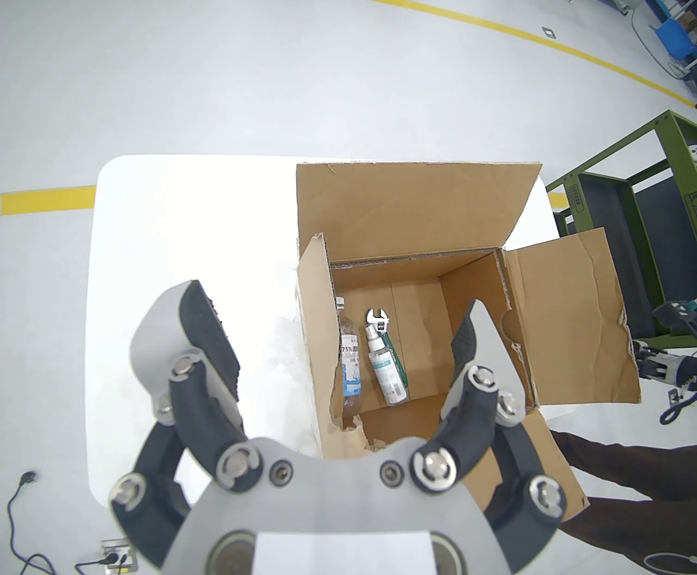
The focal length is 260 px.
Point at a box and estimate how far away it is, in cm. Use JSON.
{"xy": [410, 240], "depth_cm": 33.1}
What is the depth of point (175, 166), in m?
0.469
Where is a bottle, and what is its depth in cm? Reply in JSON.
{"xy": [381, 356], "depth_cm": 44.6}
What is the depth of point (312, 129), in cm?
128.3
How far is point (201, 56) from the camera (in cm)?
122.5
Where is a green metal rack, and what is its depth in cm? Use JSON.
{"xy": [601, 200], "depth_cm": 90.5}
